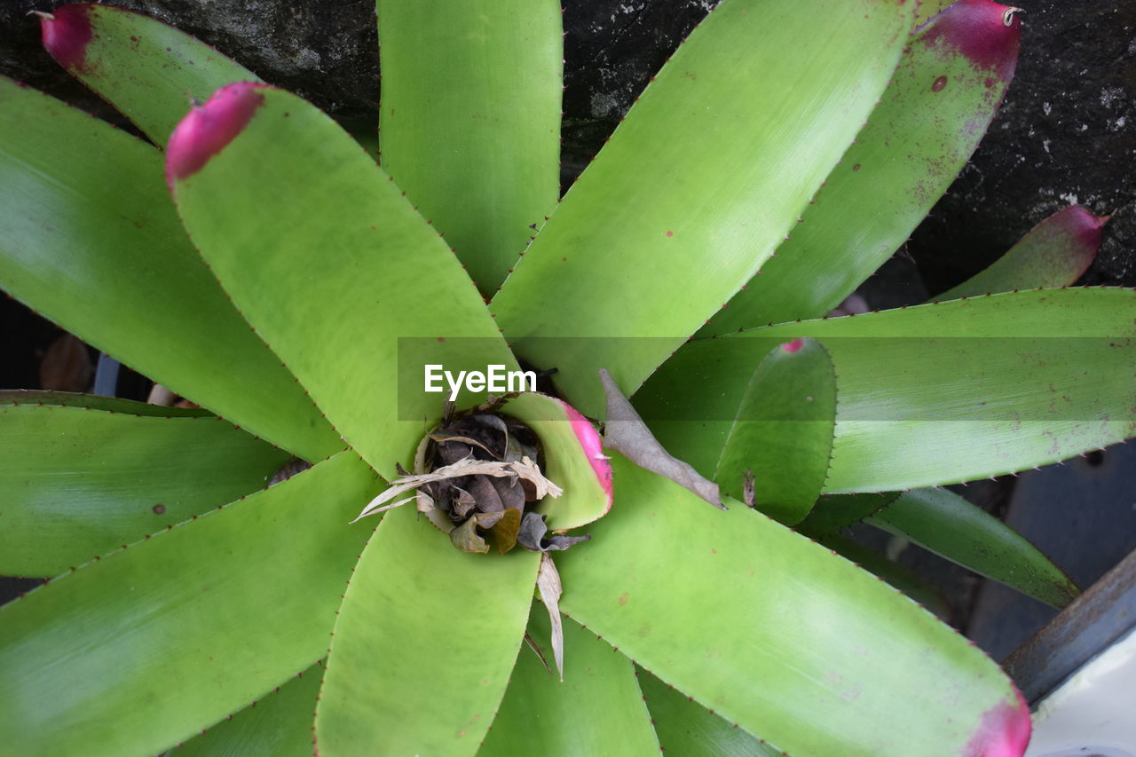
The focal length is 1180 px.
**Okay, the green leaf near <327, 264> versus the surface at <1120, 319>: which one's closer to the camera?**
The green leaf near <327, 264>

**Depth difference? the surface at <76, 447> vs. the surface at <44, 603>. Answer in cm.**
~8 cm

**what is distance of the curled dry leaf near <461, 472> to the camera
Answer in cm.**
~53 cm

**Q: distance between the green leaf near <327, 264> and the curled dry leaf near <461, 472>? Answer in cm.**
~11 cm

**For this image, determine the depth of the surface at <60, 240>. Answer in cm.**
~54 cm

